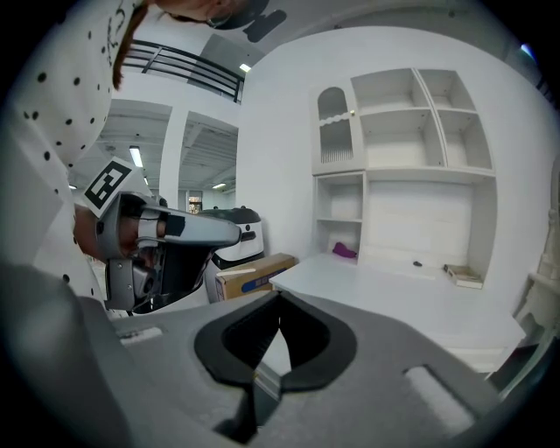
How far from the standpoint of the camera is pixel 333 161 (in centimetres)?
64.5

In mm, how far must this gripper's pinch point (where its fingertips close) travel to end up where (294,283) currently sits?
440

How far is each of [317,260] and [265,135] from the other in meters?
1.398

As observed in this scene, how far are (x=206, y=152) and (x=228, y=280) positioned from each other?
3267 millimetres

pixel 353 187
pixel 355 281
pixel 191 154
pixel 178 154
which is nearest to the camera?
pixel 355 281

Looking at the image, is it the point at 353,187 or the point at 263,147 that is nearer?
the point at 353,187

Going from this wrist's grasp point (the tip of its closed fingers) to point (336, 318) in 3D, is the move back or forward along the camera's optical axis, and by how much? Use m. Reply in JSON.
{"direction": "back", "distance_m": 0.044}

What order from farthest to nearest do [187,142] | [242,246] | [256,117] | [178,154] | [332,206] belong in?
[187,142], [256,117], [178,154], [242,246], [332,206]

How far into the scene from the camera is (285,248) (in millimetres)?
1233

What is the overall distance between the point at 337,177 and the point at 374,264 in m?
0.524

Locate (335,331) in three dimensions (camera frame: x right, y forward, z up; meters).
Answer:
(0.026, 0.052, -0.052)

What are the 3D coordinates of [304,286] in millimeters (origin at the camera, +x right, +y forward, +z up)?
(89, 483, -240)

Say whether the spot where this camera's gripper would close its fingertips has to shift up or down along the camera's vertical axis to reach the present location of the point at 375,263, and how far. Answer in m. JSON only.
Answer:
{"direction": "down", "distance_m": 0.166}

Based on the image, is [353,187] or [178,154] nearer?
[353,187]

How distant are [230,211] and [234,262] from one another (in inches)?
16.07

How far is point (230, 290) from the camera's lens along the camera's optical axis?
0.664 m

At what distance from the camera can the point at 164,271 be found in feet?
0.428

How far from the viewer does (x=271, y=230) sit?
1.346 meters

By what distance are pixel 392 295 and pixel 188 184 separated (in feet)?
20.239

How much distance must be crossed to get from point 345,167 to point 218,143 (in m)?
2.806

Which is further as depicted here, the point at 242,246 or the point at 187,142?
the point at 187,142

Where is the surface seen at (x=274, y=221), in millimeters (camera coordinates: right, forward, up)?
(-75, 1310, 30)

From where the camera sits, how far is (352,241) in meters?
0.839

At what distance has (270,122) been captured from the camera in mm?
1253

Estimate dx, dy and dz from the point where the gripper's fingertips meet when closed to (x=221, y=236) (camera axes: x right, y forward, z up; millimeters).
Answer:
(-59, 31, 40)

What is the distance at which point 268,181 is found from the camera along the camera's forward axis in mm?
1334

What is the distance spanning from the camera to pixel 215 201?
17.068ft
